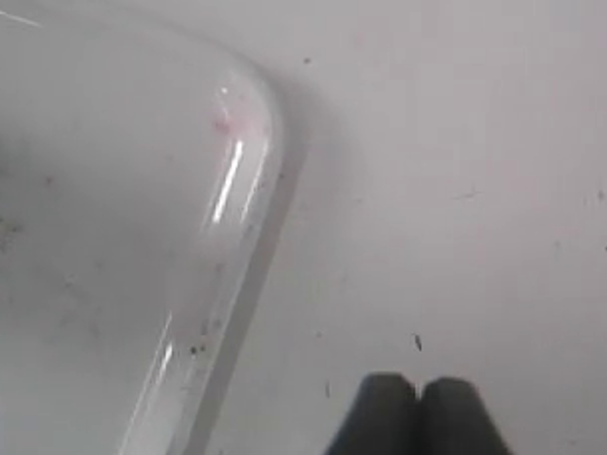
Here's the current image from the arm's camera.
How far does the spot at pixel [458, 184] lie from the point of view of this shot? Round it.
13 inches
How much distance lies between the spot at pixel [574, 98] and the spot at pixel [502, 348], point to point? Round it.
4 inches
How far is the spot at pixel [122, 378] to the spot at pixel [504, 350]? Round it.
5 inches
For this image, determine the depth of the spot at pixel [502, 348]. Round it.
13 inches
Estimate how far from the lens the spot at pixel [504, 350] is. Round it.
13 inches
At what distance from the camera does the spot at pixel [268, 188] appear? Round it.
13 inches
distance from camera to the spot at pixel [122, 216]? Round it.
13 inches
